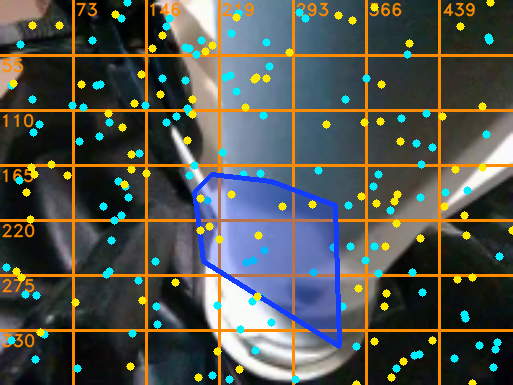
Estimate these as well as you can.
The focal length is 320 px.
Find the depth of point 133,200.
Looks like 196 mm.

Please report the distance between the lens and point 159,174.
Its depth is about 207 mm.

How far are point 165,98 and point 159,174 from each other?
It comes to 51 mm.

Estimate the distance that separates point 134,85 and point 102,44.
The distance is about 29 mm.

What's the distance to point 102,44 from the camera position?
Depth: 173 mm.

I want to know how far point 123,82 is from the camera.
The depth is 174 mm.

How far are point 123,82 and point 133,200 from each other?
I'd say 70 mm.

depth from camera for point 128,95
Roughly 175 mm.

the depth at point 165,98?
Maybe 184 mm.

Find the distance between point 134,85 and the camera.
About 174 mm.

